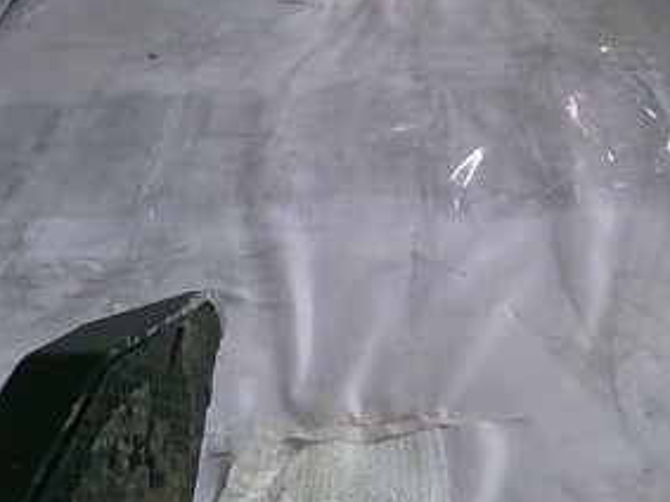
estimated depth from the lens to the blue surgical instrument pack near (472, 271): 12.1 centimeters
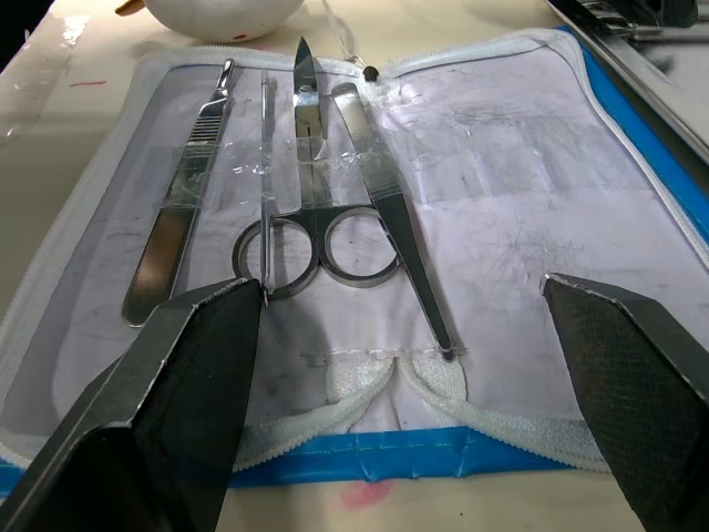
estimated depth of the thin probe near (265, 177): 12.7 centimeters
